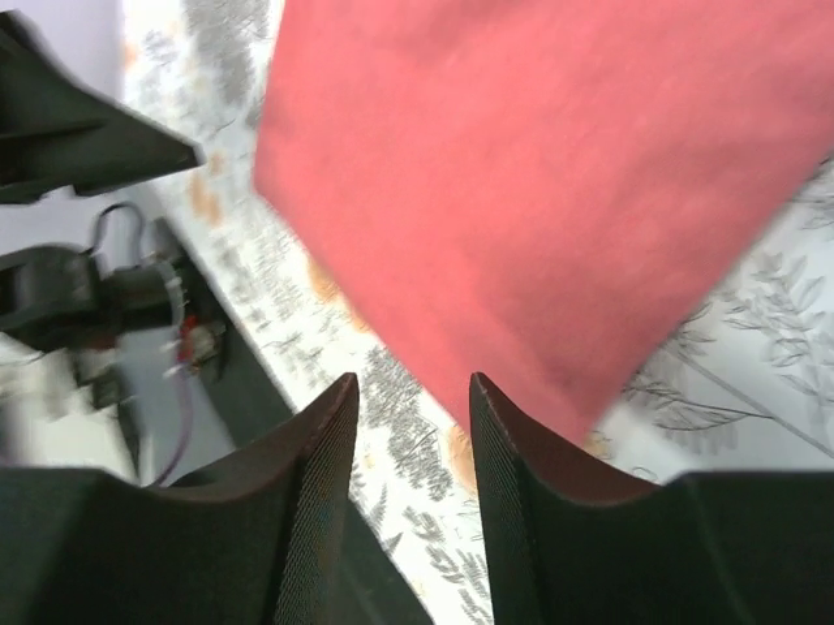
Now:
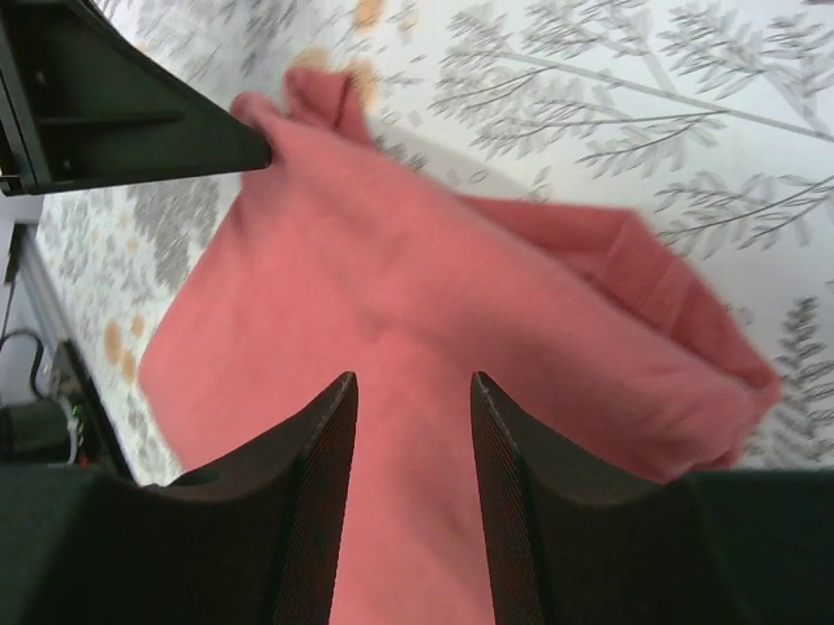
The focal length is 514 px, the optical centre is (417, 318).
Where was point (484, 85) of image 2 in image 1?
out of view
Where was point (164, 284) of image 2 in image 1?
[234, 102]
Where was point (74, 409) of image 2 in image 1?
[176, 271]
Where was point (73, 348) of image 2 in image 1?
[166, 222]
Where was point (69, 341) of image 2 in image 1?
[162, 218]
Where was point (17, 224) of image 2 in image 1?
hidden
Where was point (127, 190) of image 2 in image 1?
[187, 30]
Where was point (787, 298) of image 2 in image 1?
out of view
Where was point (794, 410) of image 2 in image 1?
out of view
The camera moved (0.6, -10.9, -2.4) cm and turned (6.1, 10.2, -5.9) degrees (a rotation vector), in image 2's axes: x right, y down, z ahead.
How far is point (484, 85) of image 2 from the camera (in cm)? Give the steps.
Same point in image 1: out of view, so can't triangulate
Depth by eye ~ 20.5 cm
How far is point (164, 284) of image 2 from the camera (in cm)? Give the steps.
Same point in image 1: (234, 102)
Lens distortion: small
Without the rotation = (234, 102) rotated by (-6.1, -10.2, 5.9) degrees = (155, 127)
Parallax in y = 127 - 284 = -157 px
Pixels from centre = 127 - 318 = -191 px
Depth = (focal length * move down - pixels from centre * move ahead) / parallax = (514 * (-10.9) - (-191) * (-2.4)) / (-157) = (-5602.6 - 458.4) / (-157) = -6061 / (-157) = 38.6 cm
